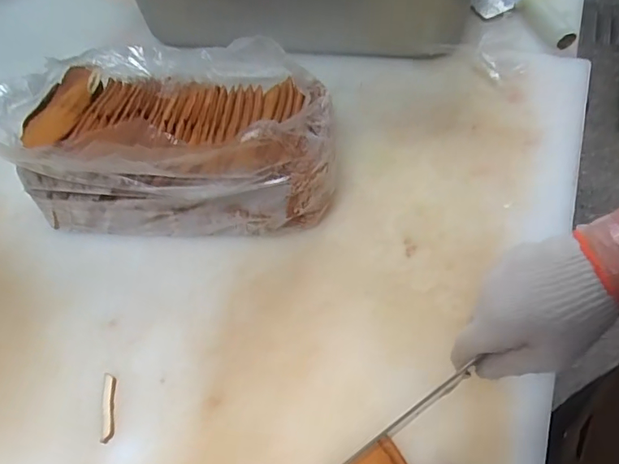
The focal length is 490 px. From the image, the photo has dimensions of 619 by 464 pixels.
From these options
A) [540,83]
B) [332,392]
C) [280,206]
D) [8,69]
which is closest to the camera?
[332,392]

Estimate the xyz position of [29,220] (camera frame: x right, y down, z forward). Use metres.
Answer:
(-0.329, -0.013, 0.588)

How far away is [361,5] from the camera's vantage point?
0.650 m

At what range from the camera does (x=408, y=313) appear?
1.553ft

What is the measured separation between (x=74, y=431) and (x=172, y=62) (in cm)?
38.7

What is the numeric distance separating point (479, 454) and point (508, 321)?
14.0 centimetres

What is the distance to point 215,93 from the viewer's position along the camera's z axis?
529 millimetres

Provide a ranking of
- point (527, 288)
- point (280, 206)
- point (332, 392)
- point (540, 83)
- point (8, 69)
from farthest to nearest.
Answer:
1. point (8, 69)
2. point (540, 83)
3. point (280, 206)
4. point (332, 392)
5. point (527, 288)

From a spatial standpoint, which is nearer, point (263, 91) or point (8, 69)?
point (263, 91)

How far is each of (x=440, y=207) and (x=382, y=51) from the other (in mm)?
291

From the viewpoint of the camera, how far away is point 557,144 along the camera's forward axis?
58.8 centimetres

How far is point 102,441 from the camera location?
1.401ft

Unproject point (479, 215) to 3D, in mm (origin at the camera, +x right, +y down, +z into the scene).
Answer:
(188, -18, 536)

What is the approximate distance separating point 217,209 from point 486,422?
318 mm

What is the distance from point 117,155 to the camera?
412mm

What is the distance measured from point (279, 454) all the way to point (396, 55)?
0.552m

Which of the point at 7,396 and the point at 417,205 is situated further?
the point at 417,205

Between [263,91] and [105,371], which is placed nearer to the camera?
[105,371]

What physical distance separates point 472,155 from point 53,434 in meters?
0.526

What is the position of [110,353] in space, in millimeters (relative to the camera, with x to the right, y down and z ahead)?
(-194, 118, 482)

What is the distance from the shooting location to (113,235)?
56.3cm

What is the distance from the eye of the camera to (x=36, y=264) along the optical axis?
55.4cm

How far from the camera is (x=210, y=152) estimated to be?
41.1cm
